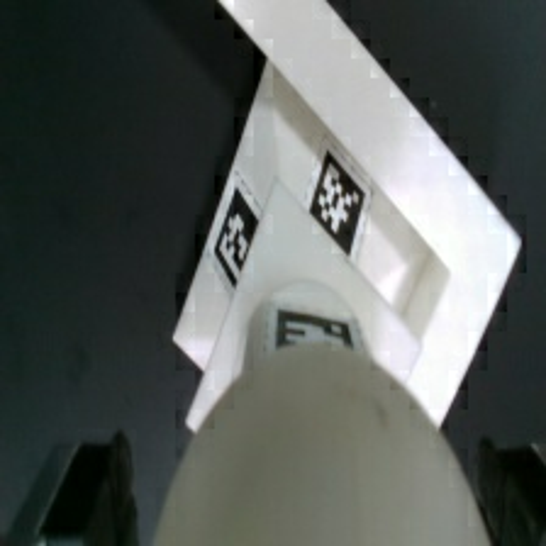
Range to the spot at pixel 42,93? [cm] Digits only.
18.1

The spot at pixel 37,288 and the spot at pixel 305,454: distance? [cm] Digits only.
18.2

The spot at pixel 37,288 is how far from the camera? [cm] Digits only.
19.6

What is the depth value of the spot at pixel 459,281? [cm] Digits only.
16.0

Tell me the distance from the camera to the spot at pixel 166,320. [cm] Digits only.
19.7

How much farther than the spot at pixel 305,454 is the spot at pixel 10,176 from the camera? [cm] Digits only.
12.2

